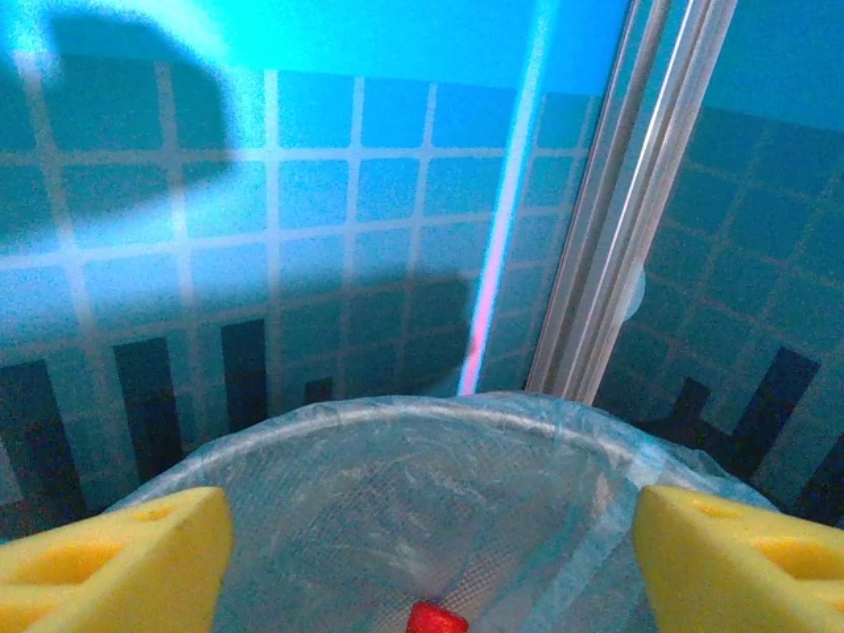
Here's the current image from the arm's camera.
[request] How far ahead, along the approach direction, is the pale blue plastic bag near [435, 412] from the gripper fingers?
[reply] Looks like 4.5 inches.
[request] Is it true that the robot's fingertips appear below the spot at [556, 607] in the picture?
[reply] No.
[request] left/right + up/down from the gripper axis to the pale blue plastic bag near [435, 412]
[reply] It's 0.1 inches right and 2.4 inches down in the gripper's frame.
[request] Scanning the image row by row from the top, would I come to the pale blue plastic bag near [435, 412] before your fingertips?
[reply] Yes.
